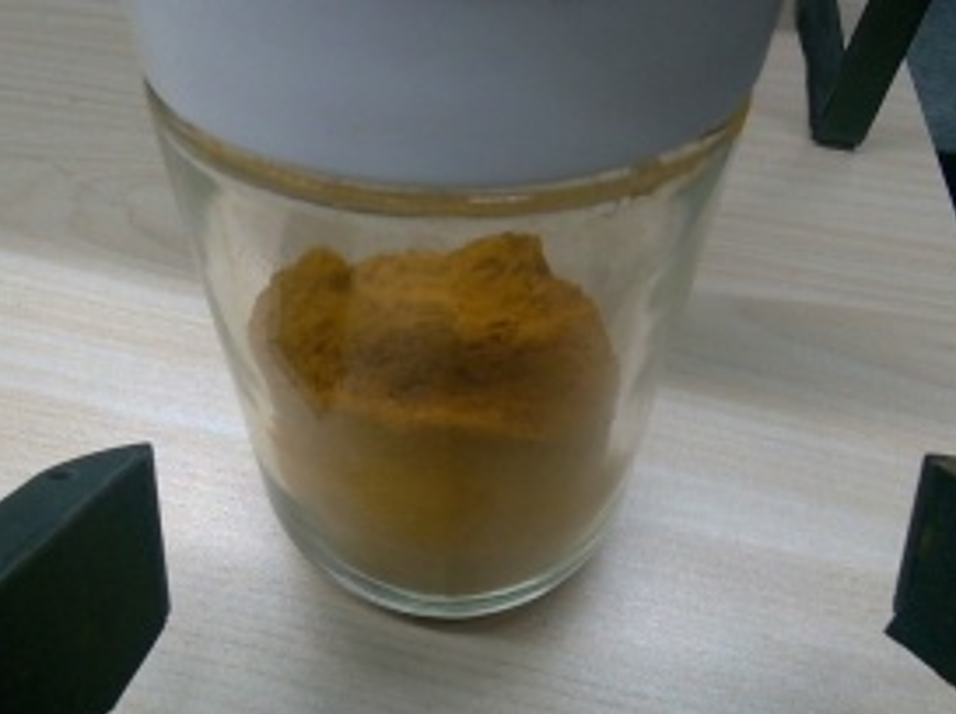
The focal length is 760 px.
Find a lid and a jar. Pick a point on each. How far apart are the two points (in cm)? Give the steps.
Lid: pixel (470, 96), depth ≈ 5.2 cm
Jar: pixel (446, 260), depth ≈ 6.2 cm
Gap in the image plane ≈ 0.9 cm
Depth gap = 6.2 − 5.2 = 1.0 cm
Distance = √(gap in the image plane² + depth gap²) = √(0.9² + 1.0²) = 1.3 cm
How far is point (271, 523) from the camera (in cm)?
13.4
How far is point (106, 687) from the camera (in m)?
0.075
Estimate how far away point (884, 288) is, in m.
0.179
